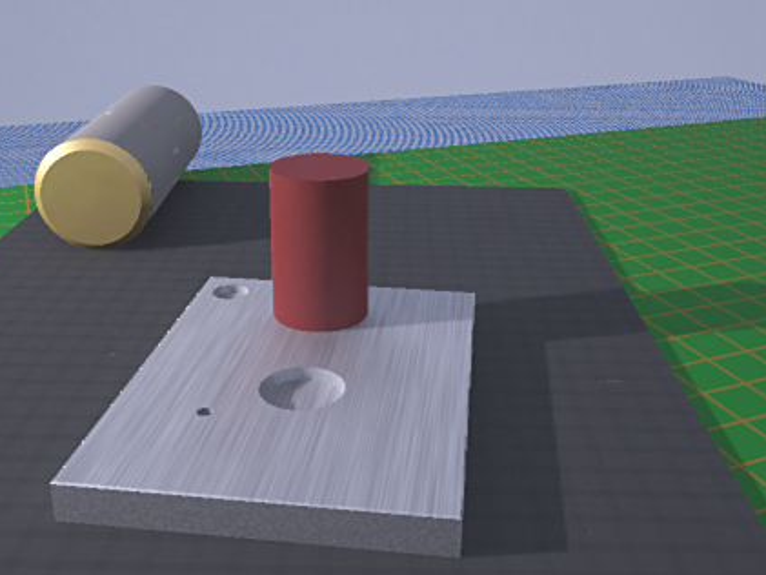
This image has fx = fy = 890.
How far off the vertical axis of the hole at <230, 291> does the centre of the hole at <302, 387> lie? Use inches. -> 3.1
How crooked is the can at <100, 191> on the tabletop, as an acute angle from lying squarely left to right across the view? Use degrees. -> 89
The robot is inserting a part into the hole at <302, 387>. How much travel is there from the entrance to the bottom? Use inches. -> 0.2
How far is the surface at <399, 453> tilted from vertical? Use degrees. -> 90
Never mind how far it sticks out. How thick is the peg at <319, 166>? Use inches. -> 1.4
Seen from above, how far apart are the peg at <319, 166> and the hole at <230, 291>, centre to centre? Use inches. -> 1.6
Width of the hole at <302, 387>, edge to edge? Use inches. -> 1.0
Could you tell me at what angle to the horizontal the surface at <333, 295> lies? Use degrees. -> 90
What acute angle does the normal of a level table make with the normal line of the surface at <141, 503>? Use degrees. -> 90
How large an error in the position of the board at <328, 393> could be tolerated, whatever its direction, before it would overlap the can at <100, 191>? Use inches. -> 2.7
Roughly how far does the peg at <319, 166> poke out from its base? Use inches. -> 2.2
